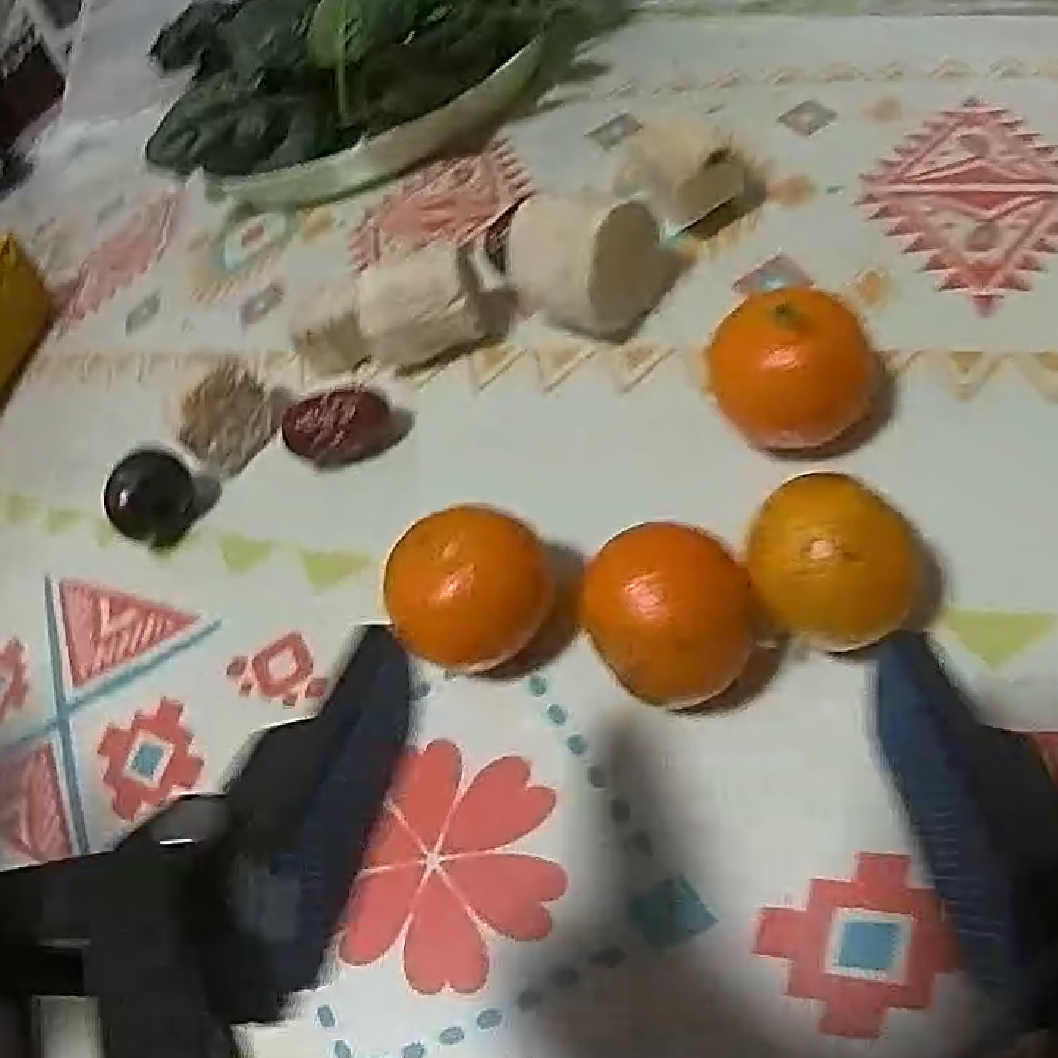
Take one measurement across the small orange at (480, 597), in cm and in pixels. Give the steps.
Actual size ≈ 3.2 cm
Edges: (400, 537), (532, 636)
Size in the image = sqrt((532 - 400)^2 + (636 - 537)^2) = 165 px
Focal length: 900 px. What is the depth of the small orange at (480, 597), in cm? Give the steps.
Distance = focal length * actual size / size in the image = 900 * 3.2 / 165 = 17.5 cm
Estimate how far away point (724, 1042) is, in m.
0.12
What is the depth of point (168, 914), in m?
0.06
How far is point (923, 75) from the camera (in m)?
0.29
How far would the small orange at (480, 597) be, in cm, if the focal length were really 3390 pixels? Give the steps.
Distance = focal length * actual size / size in the image = 3390 * 3.2 / 165 = 65.7 cm
